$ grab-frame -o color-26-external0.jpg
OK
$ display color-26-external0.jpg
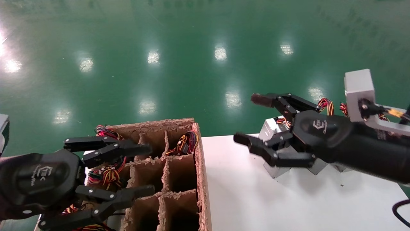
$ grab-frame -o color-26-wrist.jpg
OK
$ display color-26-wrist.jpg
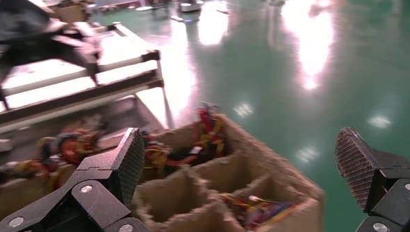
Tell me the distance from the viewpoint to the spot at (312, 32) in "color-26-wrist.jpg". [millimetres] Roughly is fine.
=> approximately 3819 millimetres
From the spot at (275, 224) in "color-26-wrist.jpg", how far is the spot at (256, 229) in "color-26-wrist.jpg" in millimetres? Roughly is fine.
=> approximately 21 millimetres
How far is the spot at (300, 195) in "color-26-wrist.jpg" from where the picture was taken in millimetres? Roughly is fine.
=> approximately 386 millimetres
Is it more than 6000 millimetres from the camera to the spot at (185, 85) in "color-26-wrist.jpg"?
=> no
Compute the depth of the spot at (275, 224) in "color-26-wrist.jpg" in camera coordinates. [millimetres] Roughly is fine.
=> approximately 332 millimetres
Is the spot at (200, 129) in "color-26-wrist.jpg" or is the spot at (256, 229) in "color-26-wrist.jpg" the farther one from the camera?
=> the spot at (200, 129) in "color-26-wrist.jpg"
